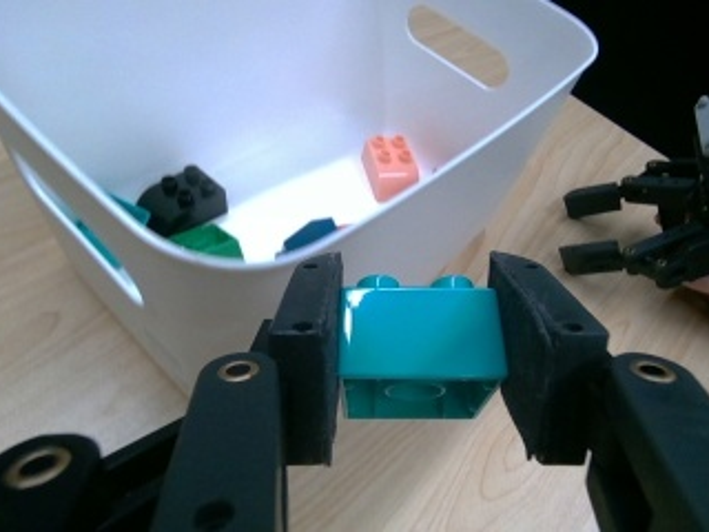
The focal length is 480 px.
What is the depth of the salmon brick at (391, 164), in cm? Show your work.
Real size: about 3.7 cm
Opposite edges: (366, 174), (413, 156)
Apparent size = sqrt((413 - 366)^2 + (174 - 156)^2) = 50 px
Depth = focal length * real size / apparent size = 480 * 3.7 / 50 = 35.5 cm
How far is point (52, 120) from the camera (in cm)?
22.8
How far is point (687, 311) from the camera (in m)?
0.358
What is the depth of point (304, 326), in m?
0.078
